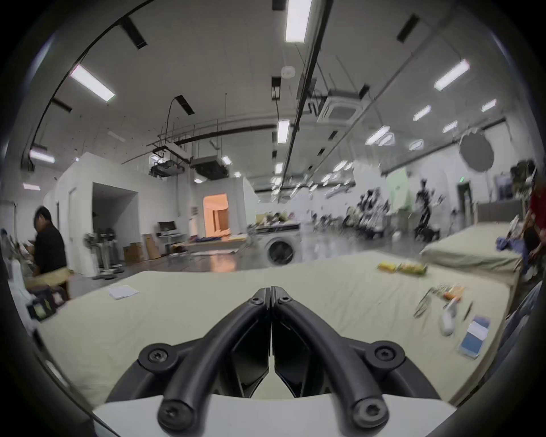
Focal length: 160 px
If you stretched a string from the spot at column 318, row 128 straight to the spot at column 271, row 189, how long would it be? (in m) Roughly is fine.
4.1 metres
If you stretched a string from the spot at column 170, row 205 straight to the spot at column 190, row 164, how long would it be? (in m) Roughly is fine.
2.0 metres
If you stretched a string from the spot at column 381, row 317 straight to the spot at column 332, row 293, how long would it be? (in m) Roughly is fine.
0.3 metres
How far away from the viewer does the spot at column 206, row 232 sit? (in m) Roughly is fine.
6.9 metres
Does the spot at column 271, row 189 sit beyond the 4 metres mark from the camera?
yes
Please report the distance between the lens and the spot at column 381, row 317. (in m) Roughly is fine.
0.4 metres
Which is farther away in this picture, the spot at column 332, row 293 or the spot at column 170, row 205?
the spot at column 170, row 205
